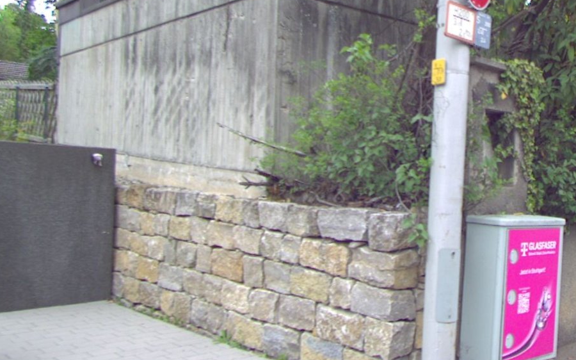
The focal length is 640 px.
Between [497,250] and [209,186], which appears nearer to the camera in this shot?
[497,250]

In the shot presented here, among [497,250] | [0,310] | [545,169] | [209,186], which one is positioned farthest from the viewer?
[0,310]

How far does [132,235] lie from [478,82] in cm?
442

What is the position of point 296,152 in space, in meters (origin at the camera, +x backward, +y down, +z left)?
(-5.18, -0.21, -0.08)

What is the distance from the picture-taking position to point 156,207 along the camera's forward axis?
6.83 metres

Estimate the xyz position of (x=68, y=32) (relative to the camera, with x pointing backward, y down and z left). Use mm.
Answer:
(-10038, -2088, 3178)

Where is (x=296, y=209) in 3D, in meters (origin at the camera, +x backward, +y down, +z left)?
(-4.87, 0.21, -0.07)

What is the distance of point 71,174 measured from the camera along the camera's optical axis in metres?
7.13

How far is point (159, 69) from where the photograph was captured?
7606mm

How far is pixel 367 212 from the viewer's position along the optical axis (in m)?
4.22

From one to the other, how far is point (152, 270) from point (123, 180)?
48.0 inches

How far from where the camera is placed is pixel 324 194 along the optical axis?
4904mm

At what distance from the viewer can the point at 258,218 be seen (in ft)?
17.3

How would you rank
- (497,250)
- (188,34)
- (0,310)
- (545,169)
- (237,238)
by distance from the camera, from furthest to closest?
(188,34), (0,310), (237,238), (545,169), (497,250)

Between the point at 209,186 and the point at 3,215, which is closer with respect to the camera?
the point at 209,186

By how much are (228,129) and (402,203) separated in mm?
2634

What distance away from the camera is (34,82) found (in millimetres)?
11035

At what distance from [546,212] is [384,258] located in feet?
3.88

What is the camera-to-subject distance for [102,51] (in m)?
9.00

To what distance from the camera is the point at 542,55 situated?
5.43 metres

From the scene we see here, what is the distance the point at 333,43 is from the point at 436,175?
269 centimetres

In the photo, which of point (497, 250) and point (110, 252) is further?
point (110, 252)

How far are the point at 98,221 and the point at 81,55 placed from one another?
3190 mm
